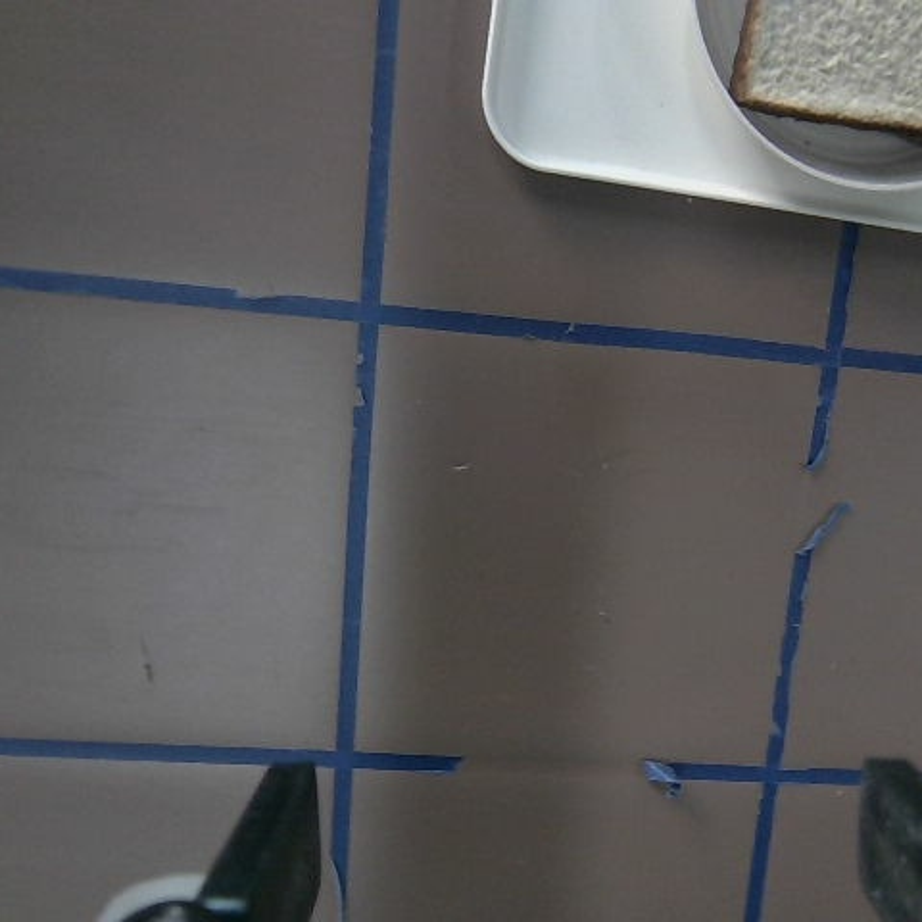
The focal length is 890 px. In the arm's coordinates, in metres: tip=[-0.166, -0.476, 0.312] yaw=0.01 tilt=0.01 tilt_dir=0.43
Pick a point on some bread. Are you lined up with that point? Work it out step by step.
Bread: at (863, 58)
Spot straight below the gripper: (533, 508)
Offset right in the image ≈ 0.156 m
Offset up in the image ≈ 0.213 m
Image right, in the arm's axes = (cos(yaw), sin(yaw)) = (cos(0.01), sin(0.01)) = (1.000, 0.010)
Image up, in the arm's axes = (-sin(yaw), cos(yaw)) = (-0.010, 1.000)
Move = offset right * image right + offset up * image up = 0.156 * (1.000, 0.010) + 0.213 * (-0.010, 1.000) = (0.154, 0.215) m
New position = tip + move = (-0.166, -0.476) + (0.154, 0.215) = (-0.012, -0.261) m
Length of the move = sqrt(0.154^2 + 0.215^2) = 0.264 m
Lined up (within 0.02 m)? 0.264 >= 0.02, so no
